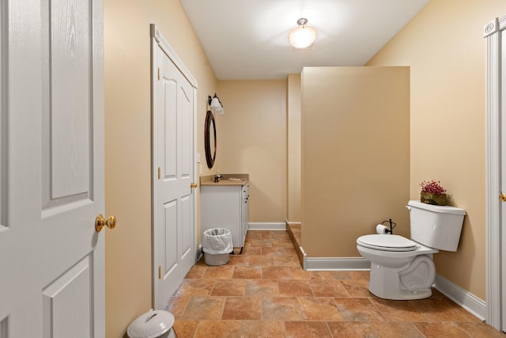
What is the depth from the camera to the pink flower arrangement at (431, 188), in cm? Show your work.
Edges: (420, 185), (446, 190)
Real size parallel to the image plane ≈ 21.8 cm
Size in pixels = √((446 − 420)² + (190 − 185)²) = 26 px
Focal length ≈ 280 px
Distance = focal length × real size ÷ size in pixels = 280 × 21.8 ÷ 26 = 234.8 cm
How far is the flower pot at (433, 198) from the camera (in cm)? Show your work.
Edges: (420, 198), (447, 200)
Real size parallel to the image plane ≈ 22.5 cm
Size in pixels = √((447 − 420)² + (200 − 198)²) = 27 px
Distance = focal length × real size ÷ size in pixels = 280 × 22.5 ÷ 27 = 233.3 cm
